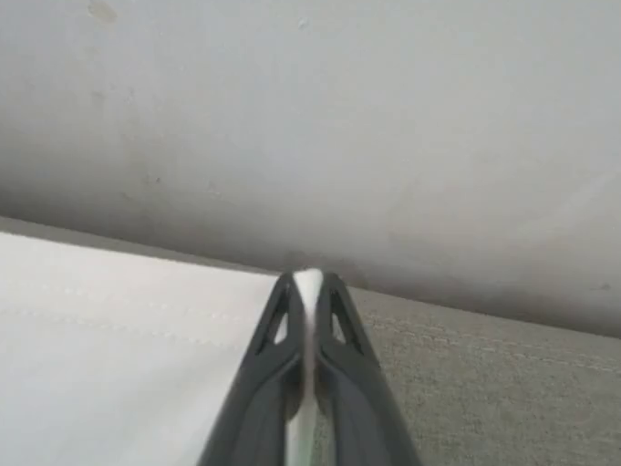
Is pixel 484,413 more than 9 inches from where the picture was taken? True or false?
False
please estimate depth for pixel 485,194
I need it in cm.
Roughly 20.0 centimeters
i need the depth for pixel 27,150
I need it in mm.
Roughly 233 millimeters
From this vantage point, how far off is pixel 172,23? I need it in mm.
Roughly 147 millimeters
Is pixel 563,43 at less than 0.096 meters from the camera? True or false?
False
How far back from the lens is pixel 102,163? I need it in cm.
Roughly 23.3 centimeters
